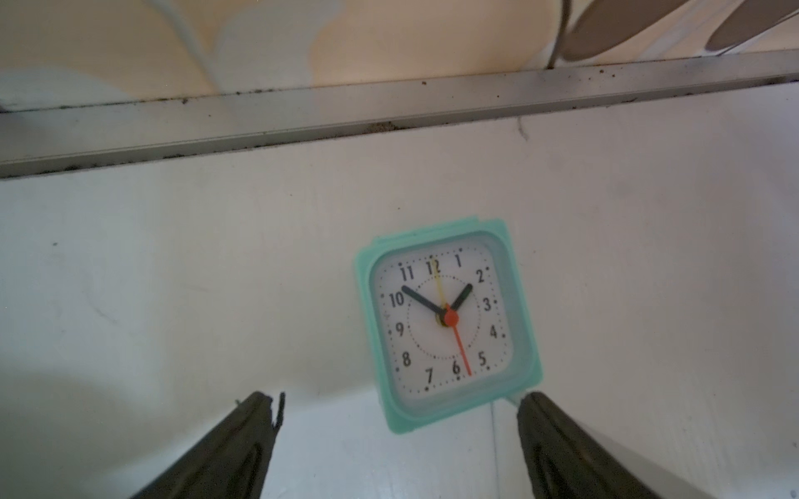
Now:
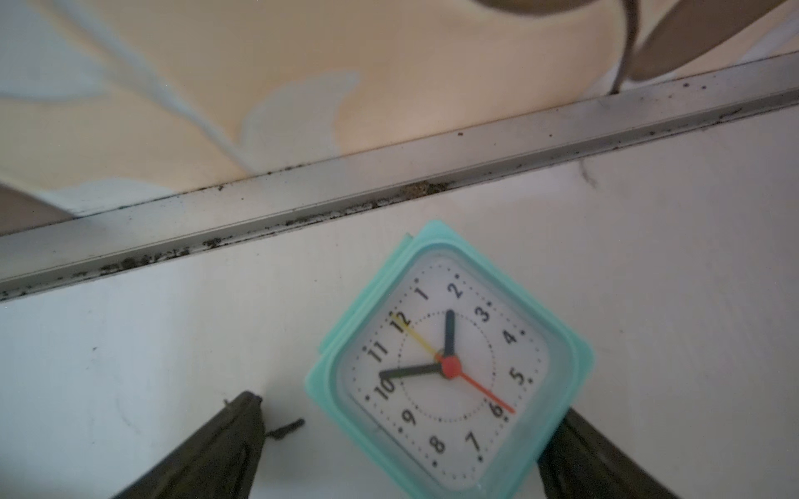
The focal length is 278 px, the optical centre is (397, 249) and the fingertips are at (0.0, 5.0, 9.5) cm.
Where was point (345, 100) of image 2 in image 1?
[324, 29]
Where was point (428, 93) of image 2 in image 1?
[400, 38]
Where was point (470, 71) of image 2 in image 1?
[439, 24]
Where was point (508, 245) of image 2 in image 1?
[457, 181]
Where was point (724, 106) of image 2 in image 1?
[625, 93]
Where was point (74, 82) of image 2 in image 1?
out of view
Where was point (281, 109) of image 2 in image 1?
[263, 26]
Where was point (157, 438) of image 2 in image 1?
[137, 328]
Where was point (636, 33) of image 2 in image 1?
[568, 16]
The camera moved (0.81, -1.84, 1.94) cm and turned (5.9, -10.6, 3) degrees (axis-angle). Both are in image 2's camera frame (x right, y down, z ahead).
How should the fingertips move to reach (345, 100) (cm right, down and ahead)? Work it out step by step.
Match in image 1: (324, 29)
Lens distortion: small
With the camera's turn undone = (324, 29) rotated by (-5.9, 10.6, -3) degrees = (371, 81)
Parallax in x = 371 - 345 = 26 px
Pixels from centre = 371 - 397 = -26 px
Depth = (focal length × move right - pixels from centre × move ahead) / parallax = (278 × 0.81 - (-26) × 1.94) / 26 = (225.18 - (-50.44)) / 26 = 275.62 / 26 = 10.6 cm
Right of the camera ≈ -2.0 cm
Down from the camera ≈ -5.3 cm
From the fingertips = (right, down, depth) - fingertips = (-2.0, -5.3, 10.6) - (0.0, 5.0, 9.5) = (-2.0, -10.3, 1.1) cm
Would the fingertips close on that exact spot? no
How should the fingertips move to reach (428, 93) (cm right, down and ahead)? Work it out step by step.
Match in image 1: (400, 38)
Lens distortion: small, but non-square pixels can throw off triangulation
Depth ≈ 11.7 cm
Right of the camera ≈ 1.3 cm
Down from the camera ≈ -6.1 cm
From the fingertips = (right, down, depth) - fingertips = (1.3, -6.1, 11.7) - (0.0, 5.0, 9.5) = (1.3, -11.1, 2.2) cm
Would the fingertips close on that exact spot? no
